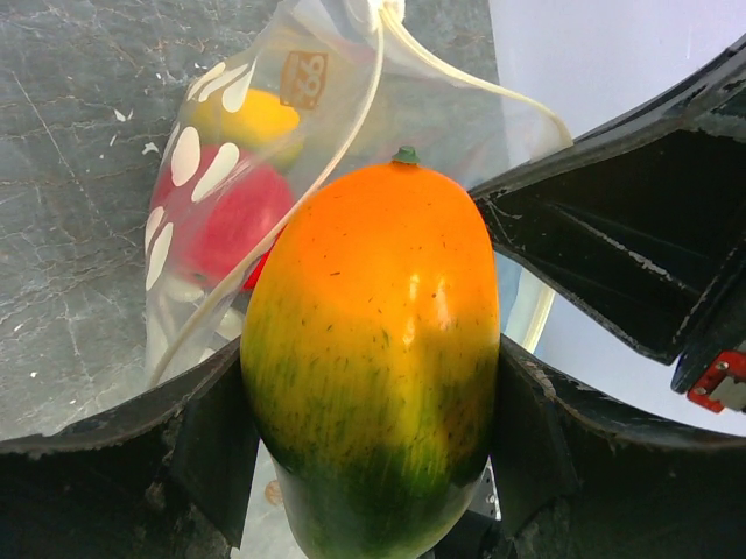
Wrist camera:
The gap between the jaw tips and the orange-and-green mango at (373, 349) is about 0.062 meters.
